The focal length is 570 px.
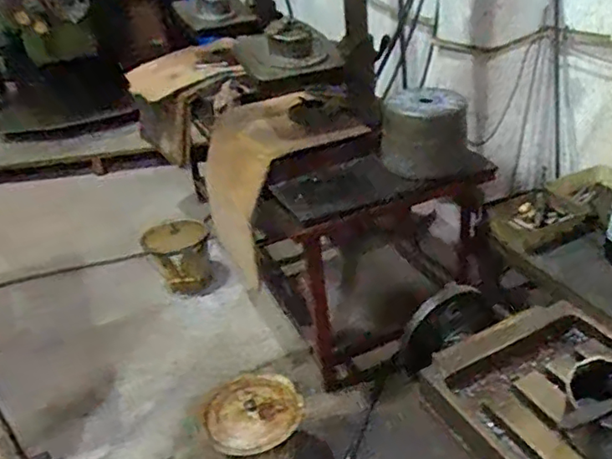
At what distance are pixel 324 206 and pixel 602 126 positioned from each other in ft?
3.609

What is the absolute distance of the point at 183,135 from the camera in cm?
263.5

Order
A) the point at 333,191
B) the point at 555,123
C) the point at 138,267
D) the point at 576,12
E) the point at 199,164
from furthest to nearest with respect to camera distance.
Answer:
the point at 199,164 > the point at 138,267 > the point at 555,123 > the point at 576,12 > the point at 333,191

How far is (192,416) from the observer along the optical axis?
1.716 meters

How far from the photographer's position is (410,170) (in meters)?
1.595

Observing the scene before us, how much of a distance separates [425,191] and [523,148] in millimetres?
715

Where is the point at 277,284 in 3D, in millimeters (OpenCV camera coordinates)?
(-104, 210, 2167)

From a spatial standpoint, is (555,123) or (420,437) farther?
(555,123)

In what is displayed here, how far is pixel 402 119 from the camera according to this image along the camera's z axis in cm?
159.9

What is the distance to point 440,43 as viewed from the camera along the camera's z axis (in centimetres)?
240.4

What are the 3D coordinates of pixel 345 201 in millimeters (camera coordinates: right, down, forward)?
(113, -75, 1588)

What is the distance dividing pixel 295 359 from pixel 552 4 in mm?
1555

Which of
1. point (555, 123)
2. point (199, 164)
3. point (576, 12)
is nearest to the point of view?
point (576, 12)

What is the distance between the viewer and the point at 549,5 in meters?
1.993

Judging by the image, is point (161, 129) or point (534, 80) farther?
point (161, 129)

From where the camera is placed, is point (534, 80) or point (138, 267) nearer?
point (534, 80)

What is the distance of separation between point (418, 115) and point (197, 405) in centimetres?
107.9

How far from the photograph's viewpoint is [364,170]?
5.343 feet

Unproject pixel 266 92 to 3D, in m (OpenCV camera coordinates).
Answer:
(-0.127, -0.457, 1.962)

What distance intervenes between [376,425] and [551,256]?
2.481 feet

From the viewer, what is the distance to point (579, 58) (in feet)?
6.453

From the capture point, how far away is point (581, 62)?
1964 mm

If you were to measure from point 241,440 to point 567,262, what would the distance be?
1069 mm
